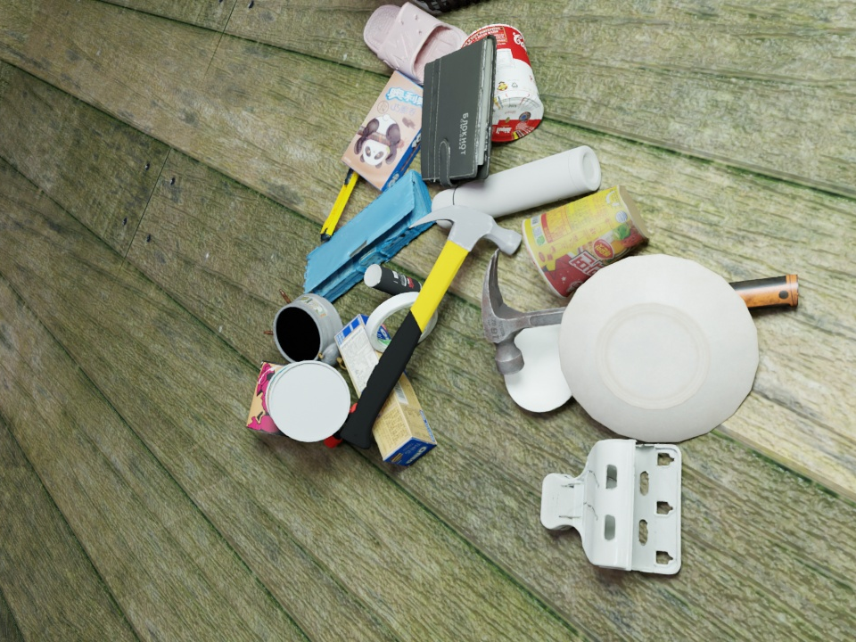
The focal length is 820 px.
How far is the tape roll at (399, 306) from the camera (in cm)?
104.7
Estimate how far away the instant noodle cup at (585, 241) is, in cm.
89.2
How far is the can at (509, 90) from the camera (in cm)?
103.0
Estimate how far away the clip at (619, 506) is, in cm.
81.6
